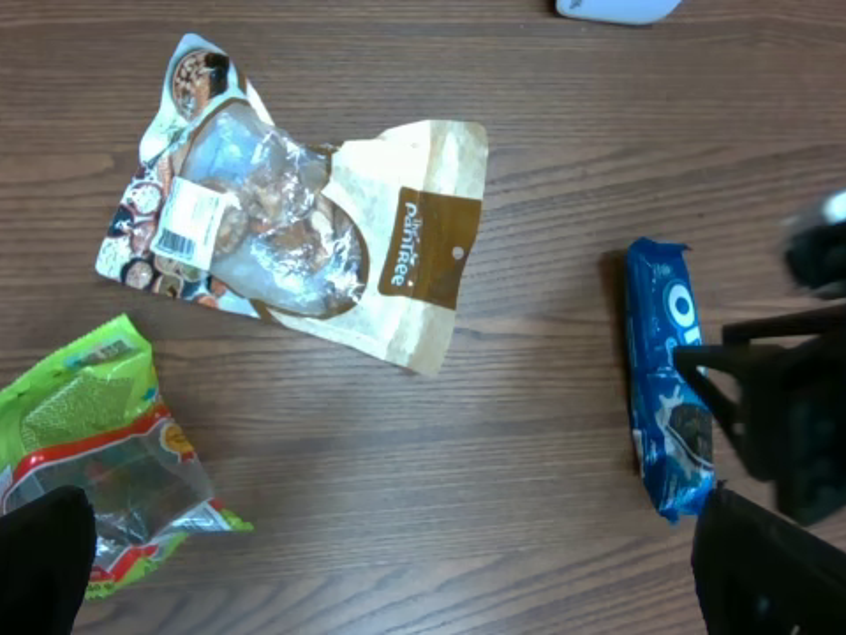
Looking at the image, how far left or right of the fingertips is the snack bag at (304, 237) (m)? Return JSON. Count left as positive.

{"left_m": 0.05}

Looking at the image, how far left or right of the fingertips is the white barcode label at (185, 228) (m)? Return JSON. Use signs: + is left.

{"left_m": 0.12}

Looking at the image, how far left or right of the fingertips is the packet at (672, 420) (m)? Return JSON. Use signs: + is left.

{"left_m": -0.19}

